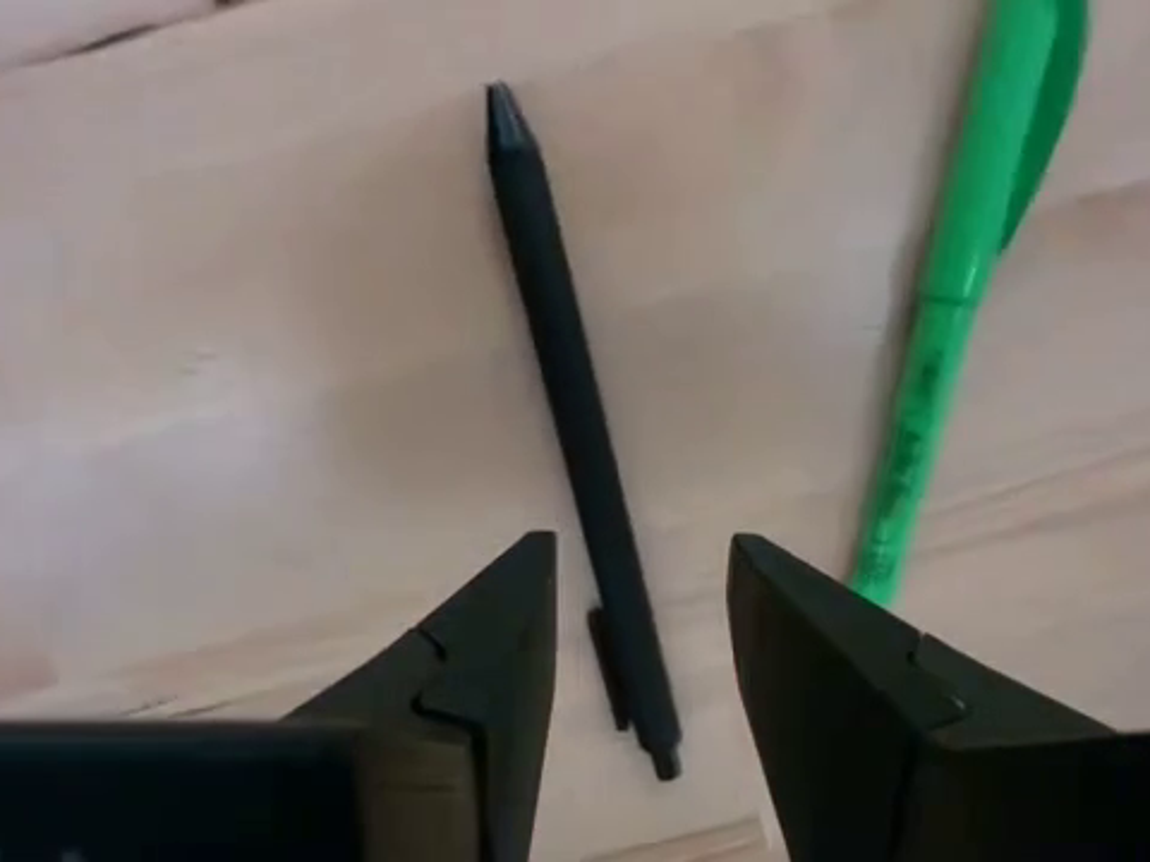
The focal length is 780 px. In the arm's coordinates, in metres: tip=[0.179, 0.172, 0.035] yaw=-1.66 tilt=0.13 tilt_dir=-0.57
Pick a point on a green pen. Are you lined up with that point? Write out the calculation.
Green pen: pixel (1014, 120)
Going straight down, the gripper lands at: (622, 478)
Offset right in the image ≈ 0.068 m
Offset up in the image ≈ 0.066 m
Image right, in the arm's axes = (cos(yaw), sin(yaw)) = (cos(-1.66), sin(-1.66)) = (-0.089, -0.996)
Image up, in the arm's axes = (-sin(yaw), cos(yaw)) = (0.996, -0.089)
Move = offset right × image right + offset up × image up = 0.068 × (-0.089, -0.996) + 0.066 × (0.996, -0.089) = (0.060, -0.074) m
Target = tip + move = (0.179, 0.172) + (0.060, -0.074) = (0.239, 0.098) m
Length of the move = √(0.060² + (-0.074)²) = 0.095 m
Lined up (within 0.02 m)? 0.095 ≥ 0.02, so no
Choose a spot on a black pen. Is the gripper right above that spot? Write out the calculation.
Black pen: pixel (624, 635)
Going straight down, the gripper lands at: (622, 478)
Offset right in the image ≈ 0.000 m
Offset up in the image ≈ -0.034 m
Image right, in the arm's axes = (cos(yaw), sin(yaw)) = (cos(-1.66), sin(-1.66)) = (-0.089, -0.996)
Image up, in the arm's axes = (-sin(yaw), cos(yaw)) = (0.996, -0.089)
Move = offset right × image right + offset up × image up = 0.000 × (-0.089, -0.996) + (-0.034) × (0.996, -0.089) = (-0.034, 0.003) m
Target = tip + move = (0.179, 0.172) + (-0.034, 0.003) = (0.145, 0.175) m
Length of the move = √((-0.034)² + 0.003²) = 0.034 m
Lined up (within 0.02 m)? 0.034 ≥ 0.02, so no
